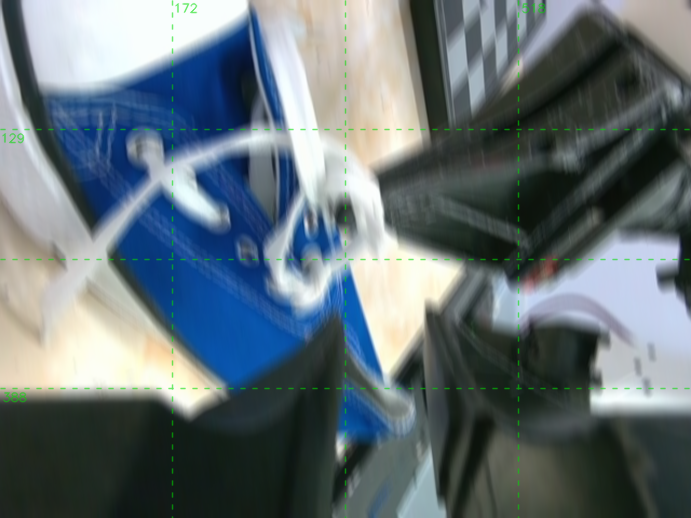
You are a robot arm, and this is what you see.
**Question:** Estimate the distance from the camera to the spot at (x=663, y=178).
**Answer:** 0.158 m.

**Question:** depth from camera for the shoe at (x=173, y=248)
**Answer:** 0.160 m.

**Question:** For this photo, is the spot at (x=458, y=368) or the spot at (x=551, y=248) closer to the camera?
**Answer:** The spot at (x=458, y=368).

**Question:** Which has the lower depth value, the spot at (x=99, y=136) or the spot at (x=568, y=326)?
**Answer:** The spot at (x=99, y=136).

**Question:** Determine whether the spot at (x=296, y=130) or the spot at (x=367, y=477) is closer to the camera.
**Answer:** The spot at (x=296, y=130).

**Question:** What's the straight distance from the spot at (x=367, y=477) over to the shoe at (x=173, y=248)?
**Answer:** 0.300 m.

